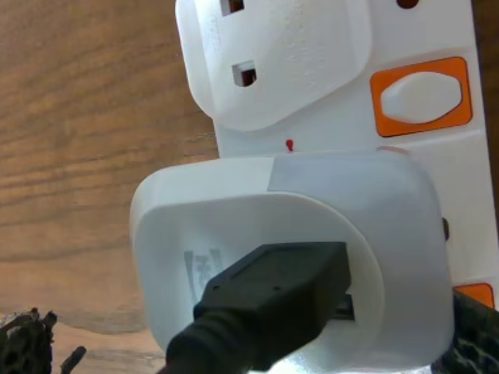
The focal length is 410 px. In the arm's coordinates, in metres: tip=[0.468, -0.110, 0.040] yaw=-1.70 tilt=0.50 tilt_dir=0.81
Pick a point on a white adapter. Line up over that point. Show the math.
White adapter: at (325, 215)
Going straight down, the gripper lands at: (281, 268)
Offset right in the picture ≈ 0.024 m
Offset up in the picture ≈ 0.033 m
Picture right, in the arm's axes = (cos(yaw), sin(yaw)) = (cos(-1.70), sin(-1.70)) = (-0.129, -0.992)
Picture up, in the arm's axes = (-sin(yaw), cos(yaw)) = (0.992, -0.129)
Move = offset right * picture right + offset up * picture up = 0.024 * (-0.129, -0.992) + 0.033 * (0.992, -0.129) = (0.030, -0.028) m
Goal = tip + move = (0.468, -0.110) + (0.030, -0.028) = (0.498, -0.138) m
Length of the move = sqrt(0.030^2 + (-0.028)^2) = 0.041 m
Lined up before moving (within 0.02 m)? 0.041 >= 0.02, so no
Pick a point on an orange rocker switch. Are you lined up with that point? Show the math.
Orange rocker switch: at (425, 98)
Going straight down, the gripper lands at: (281, 268)
Offset right in the picture ≈ 0.040 m
Offset up in the picture ≈ 0.056 m
Picture right, in the arm's axes = (cos(yaw), sin(yaw)) = (cos(-1.70), sin(-1.70)) = (-0.129, -0.992)
Picture up, in the arm's axes = (-sin(yaw), cos(yaw)) = (0.992, -0.129)
Move = offset right * picture right + offset up * picture up = 0.040 * (-0.129, -0.992) + 0.056 * (0.992, -0.129) = (0.050, -0.047) m
Goal = tip + move = (0.468, -0.110) + (0.050, -0.047) = (0.518, -0.157) m
Length of the move = sqrt(0.050^2 + (-0.047)^2) = 0.069 m
Lined up (within 0.02 m)? 0.069 >= 0.02, so no
